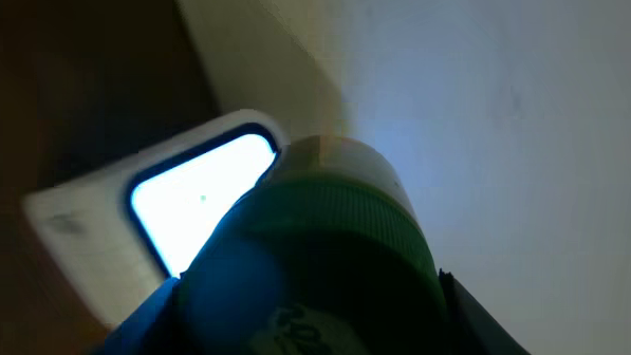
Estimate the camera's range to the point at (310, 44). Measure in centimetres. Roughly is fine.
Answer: 20 cm
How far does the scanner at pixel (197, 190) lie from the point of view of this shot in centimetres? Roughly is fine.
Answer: 17 cm
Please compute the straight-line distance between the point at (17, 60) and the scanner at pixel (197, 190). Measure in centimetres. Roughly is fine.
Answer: 12 cm
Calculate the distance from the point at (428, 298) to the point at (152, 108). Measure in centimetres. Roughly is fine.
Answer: 22 cm
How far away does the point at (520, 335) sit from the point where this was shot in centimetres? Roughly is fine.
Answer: 20 cm
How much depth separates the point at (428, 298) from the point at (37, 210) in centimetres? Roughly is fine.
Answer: 8 cm
